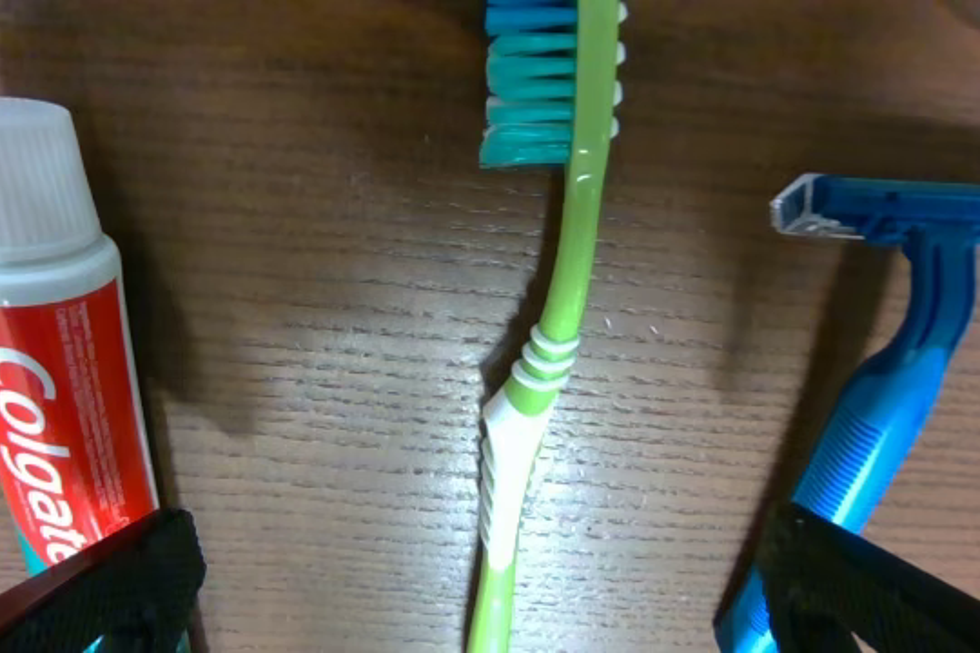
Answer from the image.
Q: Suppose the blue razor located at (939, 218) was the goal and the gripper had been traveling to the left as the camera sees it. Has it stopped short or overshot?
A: overshot
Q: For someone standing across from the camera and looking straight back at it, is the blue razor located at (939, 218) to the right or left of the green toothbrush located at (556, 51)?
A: left
